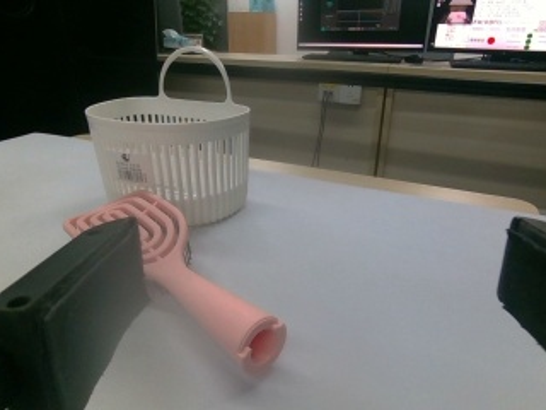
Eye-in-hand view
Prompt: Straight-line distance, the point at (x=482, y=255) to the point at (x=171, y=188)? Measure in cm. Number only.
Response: 27.0

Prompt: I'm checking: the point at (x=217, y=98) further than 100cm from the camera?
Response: yep

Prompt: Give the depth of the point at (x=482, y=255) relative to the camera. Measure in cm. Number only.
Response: 30.1

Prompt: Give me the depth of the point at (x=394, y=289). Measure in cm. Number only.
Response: 26.5

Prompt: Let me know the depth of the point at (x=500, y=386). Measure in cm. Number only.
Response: 19.0

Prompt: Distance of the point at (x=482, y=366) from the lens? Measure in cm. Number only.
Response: 20.2

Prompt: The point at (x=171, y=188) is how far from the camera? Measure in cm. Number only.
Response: 33.0

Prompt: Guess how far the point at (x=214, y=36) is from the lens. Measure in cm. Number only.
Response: 229.9

